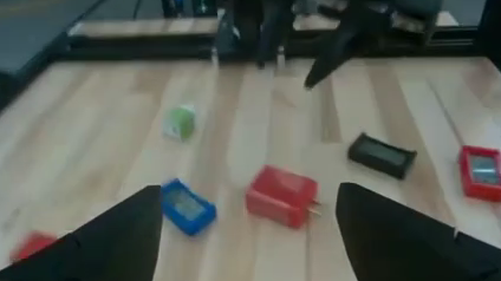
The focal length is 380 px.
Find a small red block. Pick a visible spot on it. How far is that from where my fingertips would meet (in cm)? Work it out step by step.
Where the fingertips would meet: pixel (255, 202), depth ≈ 11.0 cm
Small red block: pixel (32, 241), depth ≈ 36.5 cm
Ahead = object depth − fingertip depth = 36.5 − 11.0 = 25.5 cm
Right of the fingertips ≈ -19.0 cm
Down from the fingertips ≈ 8.3 cm
Total distance = √(ahead² + right² + down²) = √(25.5² + (-19.0)² + 8.3²) = 32.9 cm
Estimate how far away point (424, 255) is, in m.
0.069
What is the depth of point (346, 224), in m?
0.100
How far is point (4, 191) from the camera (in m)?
0.446
